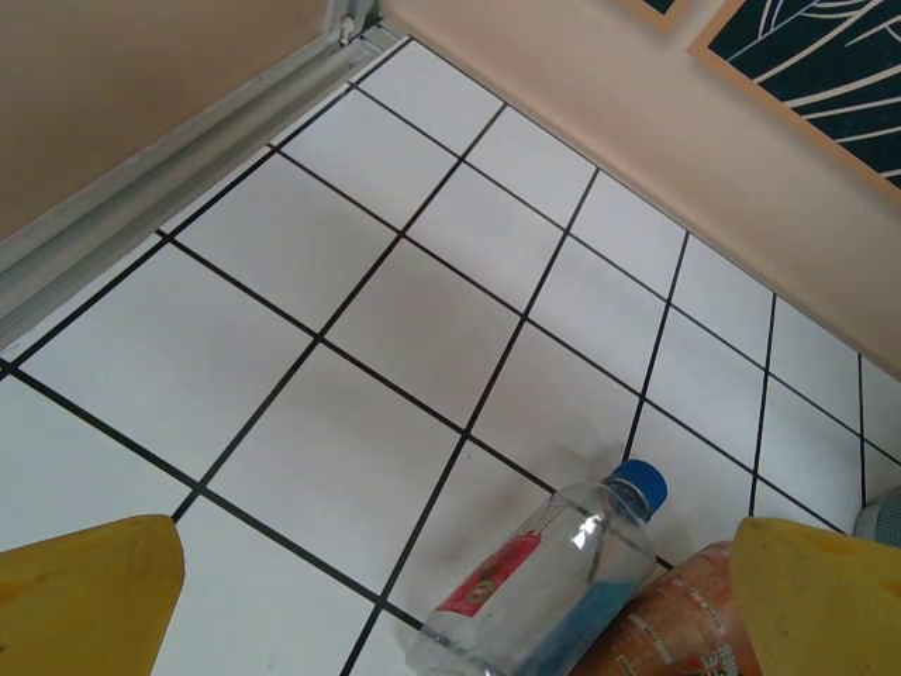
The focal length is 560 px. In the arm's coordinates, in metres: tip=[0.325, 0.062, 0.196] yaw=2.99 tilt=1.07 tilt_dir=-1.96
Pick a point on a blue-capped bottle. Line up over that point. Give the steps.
Blue-capped bottle: pixel (542, 599)
Where the gripper would land: (284, 631)
Error right in the picture ≈ 0.105 m
Error up in the picture ≈ 0.014 m
Picture right, in the arm's axes = (cos(yaw), sin(yaw)) = (cos(2.99), sin(2.99)) = (-0.989, 0.151)
Picture up, in the arm's axes = (-sin(yaw), cos(yaw)) = (-0.151, -0.989)
Move = error right × picture right + error up × picture up = 0.105 × (-0.989, 0.151) + 0.014 × (-0.151, -0.989) = (-0.106, 0.002) m
New position = tip + move = (0.325, 0.062) + (-0.106, 0.002) = (0.219, 0.064) m
Distance to move = √((-0.106)² + 0.002²) = 0.106 m
Lined up to begin with (within 0.02 m)? 0.106 ≥ 0.02, so no
